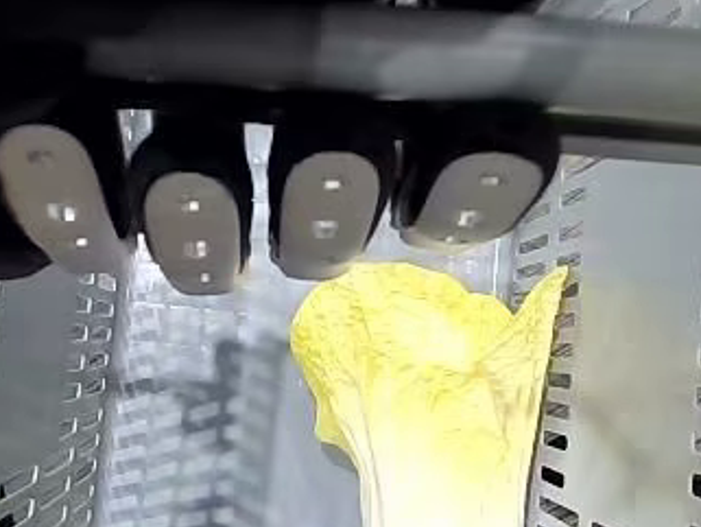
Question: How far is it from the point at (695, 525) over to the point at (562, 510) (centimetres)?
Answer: 7.5 centimetres

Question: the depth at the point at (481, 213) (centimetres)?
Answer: 8.4 centimetres

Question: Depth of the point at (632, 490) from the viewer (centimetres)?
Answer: 24.4 centimetres

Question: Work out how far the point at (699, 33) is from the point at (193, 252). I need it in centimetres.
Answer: 5.8 centimetres

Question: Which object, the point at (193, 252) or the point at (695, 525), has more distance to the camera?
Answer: The point at (695, 525)

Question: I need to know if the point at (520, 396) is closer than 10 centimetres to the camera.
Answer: No

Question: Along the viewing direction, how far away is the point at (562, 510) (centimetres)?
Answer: 27.9 centimetres

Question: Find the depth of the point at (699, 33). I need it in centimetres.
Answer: 7.6 centimetres

